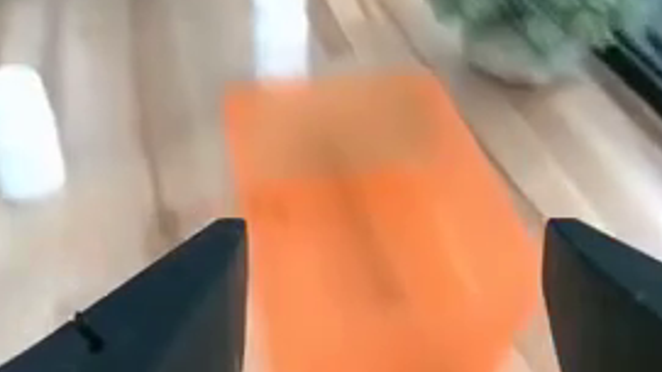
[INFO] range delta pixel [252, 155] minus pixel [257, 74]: -95 millimeters
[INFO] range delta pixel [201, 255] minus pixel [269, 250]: -361 millimeters
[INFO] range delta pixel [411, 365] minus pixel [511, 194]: -133 millimeters
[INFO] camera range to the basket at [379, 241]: 462 millimeters
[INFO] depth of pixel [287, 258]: 450 millimeters
